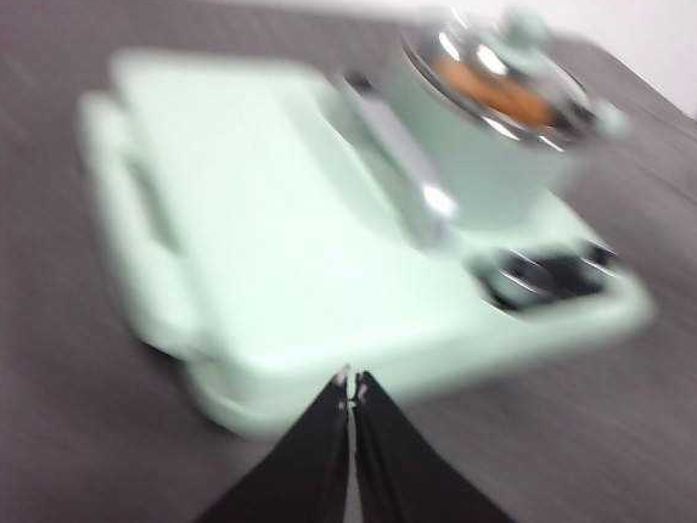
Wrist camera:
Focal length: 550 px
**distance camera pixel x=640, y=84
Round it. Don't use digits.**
ninety-five centimetres

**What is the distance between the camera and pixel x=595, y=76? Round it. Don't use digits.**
ninety-one centimetres

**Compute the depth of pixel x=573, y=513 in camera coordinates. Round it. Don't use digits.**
thirty-four centimetres

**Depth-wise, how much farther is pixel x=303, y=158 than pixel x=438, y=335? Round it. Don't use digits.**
eight centimetres

